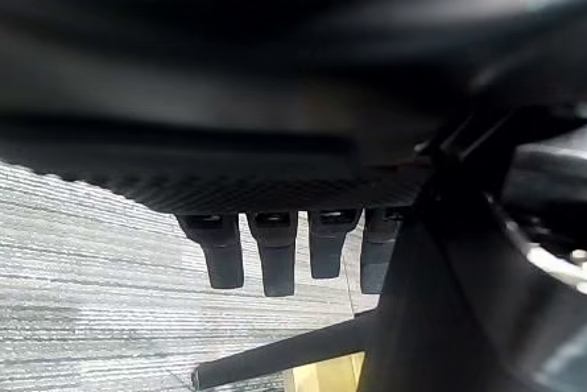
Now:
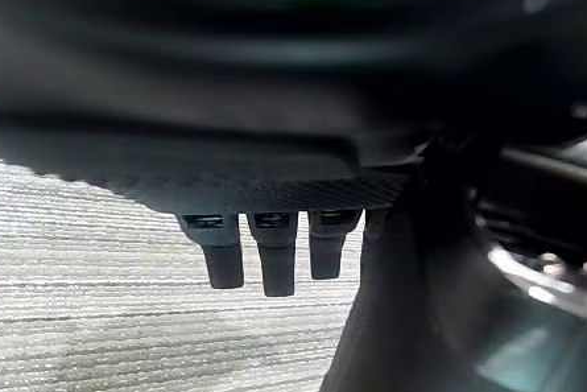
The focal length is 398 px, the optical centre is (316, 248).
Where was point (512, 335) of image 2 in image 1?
moved
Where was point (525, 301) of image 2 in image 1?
moved
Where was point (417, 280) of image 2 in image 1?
on the gripper
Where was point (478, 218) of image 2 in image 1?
on the gripper
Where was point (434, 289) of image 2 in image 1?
on the gripper
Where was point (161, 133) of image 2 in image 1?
on the gripper
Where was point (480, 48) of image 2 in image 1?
on the gripper
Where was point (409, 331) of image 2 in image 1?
on the gripper
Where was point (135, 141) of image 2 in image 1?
on the gripper
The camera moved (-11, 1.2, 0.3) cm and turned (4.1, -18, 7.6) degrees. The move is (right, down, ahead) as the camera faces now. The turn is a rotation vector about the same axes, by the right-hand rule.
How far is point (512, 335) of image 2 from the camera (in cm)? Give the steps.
Match in image 1: it moved, so can't triangulate
Estimated depth ≈ 5.4 cm
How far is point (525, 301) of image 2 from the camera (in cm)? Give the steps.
Match in image 1: it moved, so can't triangulate
Estimated depth ≈ 5.2 cm
